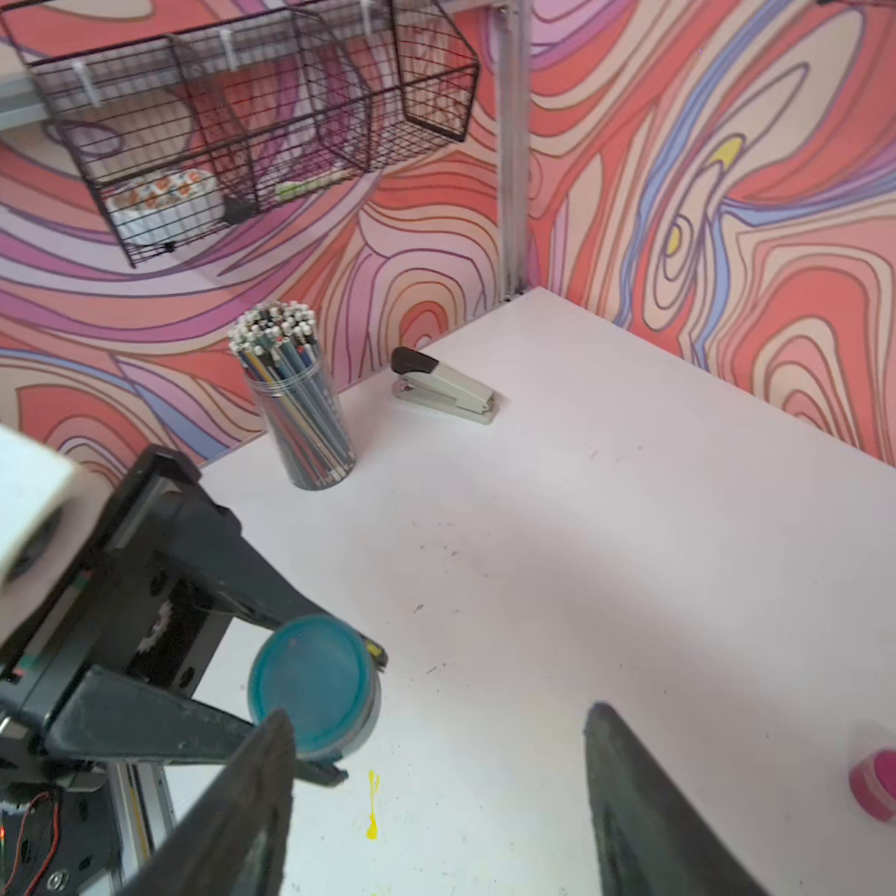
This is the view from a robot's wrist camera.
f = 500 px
- how should the end effector move to reach the small pink paint jar, relative to itself
In metres, please.
- Approximately 0.280 m to the right, 0.229 m down and 0.132 m forward.
- Quick check: fingertips to the lid seen at x=310, y=676, along the approach axis, how far? In metres, please.
- Roughly 0.033 m ahead of the tips.
- If the jaws kept going straight ahead, would they pass within 0.02 m of the lid seen at x=310, y=676?
- no
